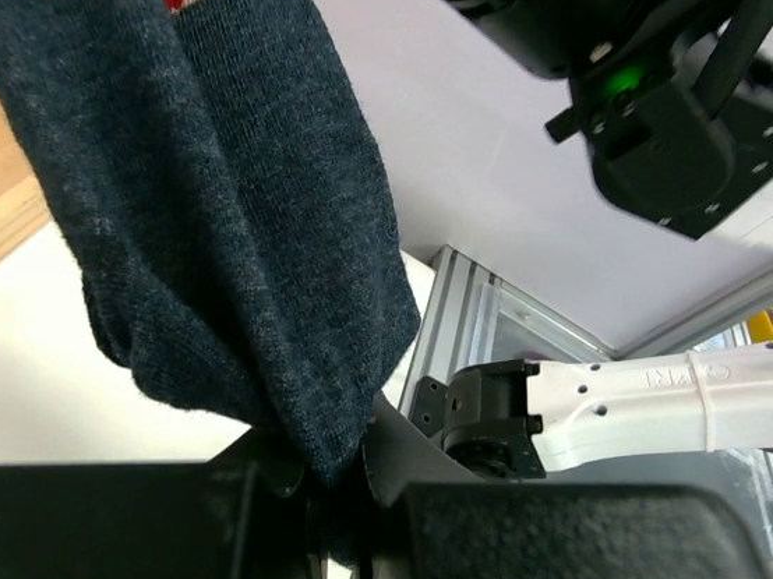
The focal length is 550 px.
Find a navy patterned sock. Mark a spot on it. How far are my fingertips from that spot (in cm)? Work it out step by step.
Where the fingertips would meet: at (337, 371), depth ≈ 14.9 cm
Navy patterned sock: at (179, 101), depth ≈ 6.8 cm
Forward = object depth - fingertip depth = 6.8 - 14.9 = -8.1 cm
Right of the fingertips ≈ -2.0 cm
Down from the fingertips ≈ -4.4 cm
Straight-line distance = sqrt(forward^2 + right^2 + down^2) = sqrt((-8.1)^2 + (-2.0)^2 + (-4.4)^2) = 9.4 cm
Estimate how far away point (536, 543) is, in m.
0.03
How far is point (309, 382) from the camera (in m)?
0.08
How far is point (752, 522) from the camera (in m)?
0.66
